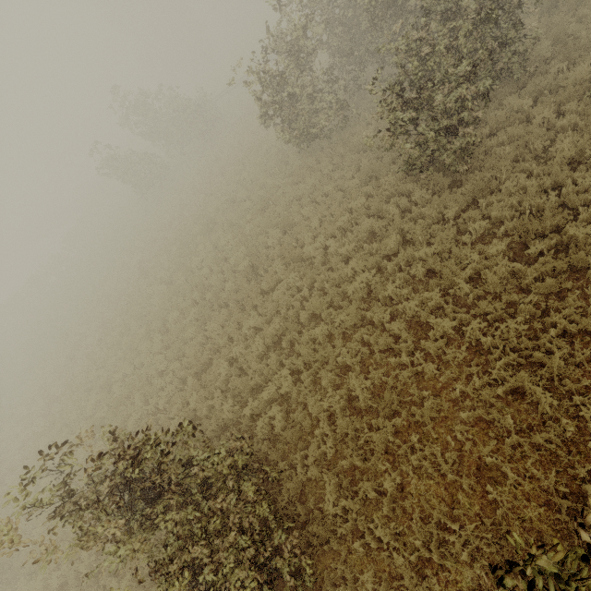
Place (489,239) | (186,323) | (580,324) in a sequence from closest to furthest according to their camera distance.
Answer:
(580,324) → (489,239) → (186,323)

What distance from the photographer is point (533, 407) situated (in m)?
5.70

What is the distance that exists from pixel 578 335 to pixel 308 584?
7.02 metres

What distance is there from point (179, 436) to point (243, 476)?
2.69 m

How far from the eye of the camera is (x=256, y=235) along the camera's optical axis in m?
14.0

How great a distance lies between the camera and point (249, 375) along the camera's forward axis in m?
9.28

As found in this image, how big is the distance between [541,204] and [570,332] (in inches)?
134

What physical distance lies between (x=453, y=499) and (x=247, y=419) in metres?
5.50

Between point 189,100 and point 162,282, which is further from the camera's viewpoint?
point 189,100

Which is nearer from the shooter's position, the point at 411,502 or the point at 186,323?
the point at 411,502

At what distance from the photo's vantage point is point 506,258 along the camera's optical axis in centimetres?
715

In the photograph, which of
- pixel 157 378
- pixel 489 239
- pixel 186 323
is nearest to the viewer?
pixel 489 239

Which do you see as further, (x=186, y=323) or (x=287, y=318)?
(x=186, y=323)

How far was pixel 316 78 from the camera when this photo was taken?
12062 mm

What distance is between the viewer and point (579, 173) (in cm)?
765

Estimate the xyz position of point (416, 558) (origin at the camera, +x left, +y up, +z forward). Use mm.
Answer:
(-2187, -4768, 5363)

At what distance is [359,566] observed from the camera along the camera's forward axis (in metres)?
5.81

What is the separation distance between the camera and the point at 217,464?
19.4 ft

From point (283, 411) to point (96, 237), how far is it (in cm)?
3066

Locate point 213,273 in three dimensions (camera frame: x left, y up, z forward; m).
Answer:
(3.95, 1.05, 14.29)

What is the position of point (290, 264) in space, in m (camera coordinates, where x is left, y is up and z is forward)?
(0.20, 1.25, 11.91)
